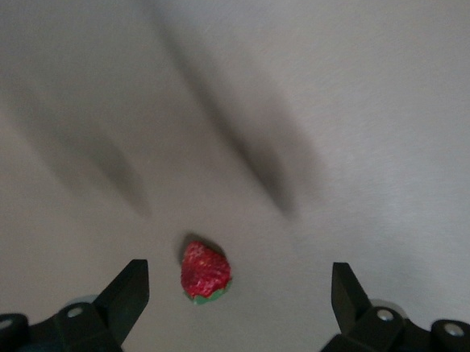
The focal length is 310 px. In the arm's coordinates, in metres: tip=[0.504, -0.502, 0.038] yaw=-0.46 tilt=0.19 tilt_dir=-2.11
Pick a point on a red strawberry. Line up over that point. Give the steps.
Red strawberry: pixel (205, 269)
Where the gripper would land: (245, 242)
Gap right in the picture ≈ -0.024 m
Gap up in the picture ≈ -0.011 m
Picture right, in the arm's axes = (cos(yaw), sin(yaw)) = (cos(-0.46), sin(-0.46)) = (0.896, -0.444)
Picture up, in the arm's axes = (-sin(yaw), cos(yaw)) = (0.444, 0.896)
Move = gap right × picture right + gap up × picture up = -0.024 × (0.896, -0.444) + (-0.011) × (0.444, 0.896) = (-0.026, 0.001) m
Target = tip + move = (0.504, -0.502) + (-0.026, 0.001) = (0.478, -0.501) m
Length of the move = √((-0.026)² + 0.001²) = 0.026 m
Lined up before the move (within 0.02 m)? 0.026 ≥ 0.02, so no
